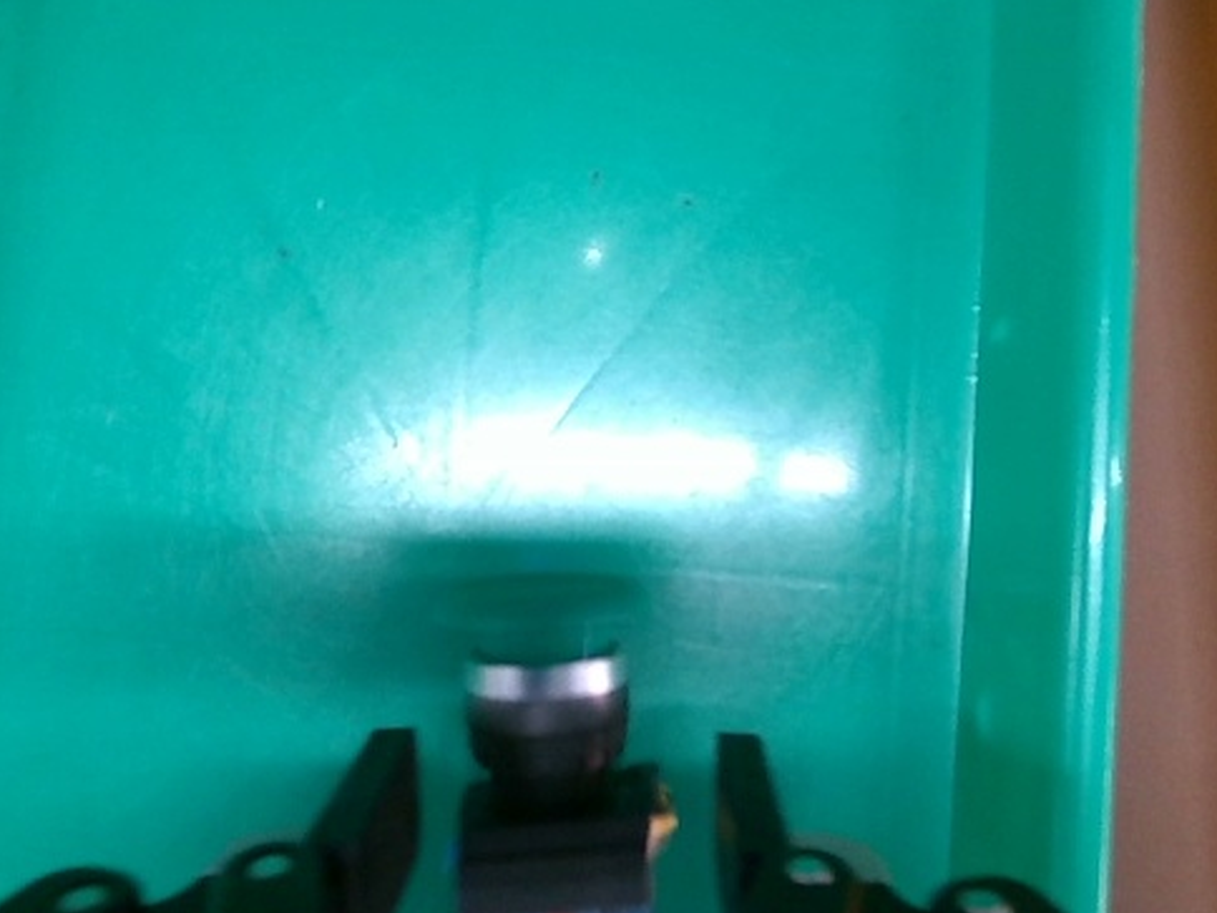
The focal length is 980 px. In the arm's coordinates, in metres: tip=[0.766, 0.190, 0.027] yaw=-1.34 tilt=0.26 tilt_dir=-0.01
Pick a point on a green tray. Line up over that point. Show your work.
Green tray: pixel (345, 222)
Going straight down, the gripper lands at: (570, 788)
Gap right in the image ≈ -0.045 m
Gap up in the image ≈ 0.107 m
Image right, in the arm's axes = (cos(yaw), sin(yaw)) = (cos(-1.34), sin(-1.34)) = (0.229, -0.973)
Image up, in the arm's axes = (-sin(yaw), cos(yaw)) = (0.973, 0.229)
Move = gap right × image right + gap up × image up = -0.045 × (0.229, -0.973) + 0.107 × (0.973, 0.229) = (0.094, 0.068) m
New position = tip + move = (0.766, 0.190) + (0.094, 0.068) = (0.860, 0.258) m
Length of the move = √(0.094² + 0.068²) = 0.116 m
Lined up already (within 0.02 m)? 0.116 ≥ 0.02, so no
